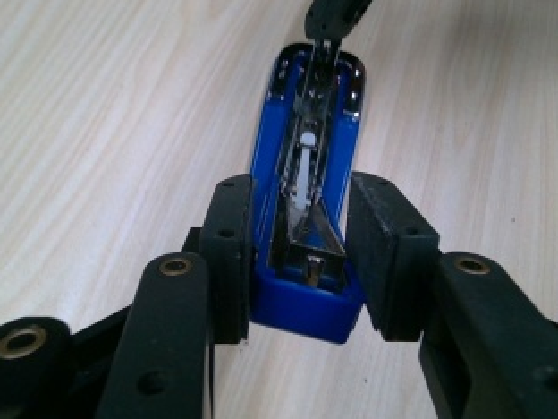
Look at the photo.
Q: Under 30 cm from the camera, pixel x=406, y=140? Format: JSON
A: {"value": true}
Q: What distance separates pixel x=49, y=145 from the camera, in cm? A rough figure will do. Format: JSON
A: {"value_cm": 22}
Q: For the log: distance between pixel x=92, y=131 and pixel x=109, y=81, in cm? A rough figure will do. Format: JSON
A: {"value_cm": 4}
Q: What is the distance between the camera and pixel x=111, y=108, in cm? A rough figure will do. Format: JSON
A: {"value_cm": 23}
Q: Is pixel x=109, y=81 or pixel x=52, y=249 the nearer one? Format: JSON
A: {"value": "pixel x=52, y=249"}
